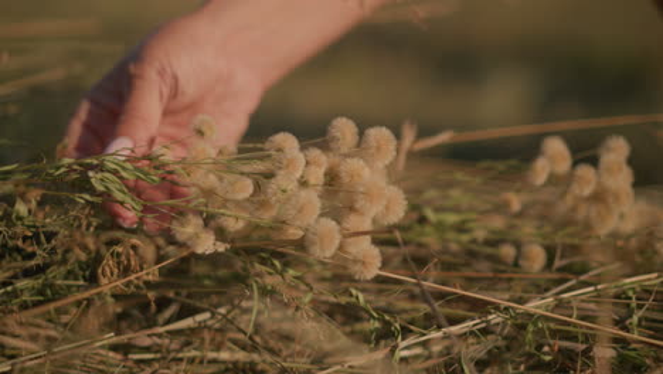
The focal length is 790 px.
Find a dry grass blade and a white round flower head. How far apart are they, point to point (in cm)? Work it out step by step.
Dry grass blade: pixel (92, 291), depth ≈ 47.3 cm
White round flower head: pixel (301, 208), depth ≈ 45.6 cm
Offset across the image ≈ 13.5 cm
Depth offset = 47.3 - 45.6 = 1.7 cm
Total distance = √(offset across the image² + depth offset²) = √(13.5² + 1.7²) = 13.6 cm
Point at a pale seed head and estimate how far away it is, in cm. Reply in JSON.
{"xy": [378, 146], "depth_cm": 49.0}
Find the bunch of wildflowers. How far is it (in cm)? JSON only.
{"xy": [293, 194], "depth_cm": 46.4}
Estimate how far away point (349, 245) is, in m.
0.470
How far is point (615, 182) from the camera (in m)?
0.570
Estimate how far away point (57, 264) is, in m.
0.516
